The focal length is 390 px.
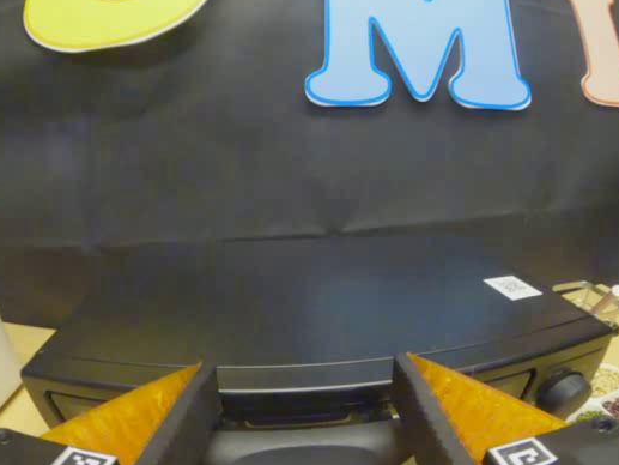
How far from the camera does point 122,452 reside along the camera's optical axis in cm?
8.0

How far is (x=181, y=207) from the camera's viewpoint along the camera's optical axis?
473 mm

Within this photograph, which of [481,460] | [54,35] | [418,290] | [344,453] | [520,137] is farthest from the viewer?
[520,137]

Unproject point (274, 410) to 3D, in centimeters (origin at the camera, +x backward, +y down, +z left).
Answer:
(-16.3, 9.6, 1.5)

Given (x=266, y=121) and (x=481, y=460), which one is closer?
(x=481, y=460)

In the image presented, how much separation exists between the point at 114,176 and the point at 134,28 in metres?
0.225

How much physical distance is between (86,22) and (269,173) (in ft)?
1.154

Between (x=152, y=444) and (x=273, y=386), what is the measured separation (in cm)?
8.3

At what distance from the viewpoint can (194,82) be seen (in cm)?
43.2

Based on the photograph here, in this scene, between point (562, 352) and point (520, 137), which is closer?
point (562, 352)

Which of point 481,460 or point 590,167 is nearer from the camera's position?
point 481,460

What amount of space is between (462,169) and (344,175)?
17.6cm

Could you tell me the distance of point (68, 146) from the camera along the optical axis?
0.424 m

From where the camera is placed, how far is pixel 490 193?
20.61 inches

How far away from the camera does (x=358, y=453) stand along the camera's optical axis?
13.2 centimetres

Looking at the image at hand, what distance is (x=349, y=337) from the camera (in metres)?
0.206

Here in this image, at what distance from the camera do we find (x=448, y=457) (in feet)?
0.258

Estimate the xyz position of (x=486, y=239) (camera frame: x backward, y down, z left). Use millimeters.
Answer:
(-539, 16, -269)

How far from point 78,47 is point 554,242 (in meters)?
0.812

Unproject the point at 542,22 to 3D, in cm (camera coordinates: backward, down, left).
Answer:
(-47.6, -39.7, -41.5)

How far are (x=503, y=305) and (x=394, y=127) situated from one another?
333mm

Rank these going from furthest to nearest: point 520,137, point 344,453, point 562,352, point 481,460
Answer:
point 520,137, point 562,352, point 344,453, point 481,460

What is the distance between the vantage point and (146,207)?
465 millimetres
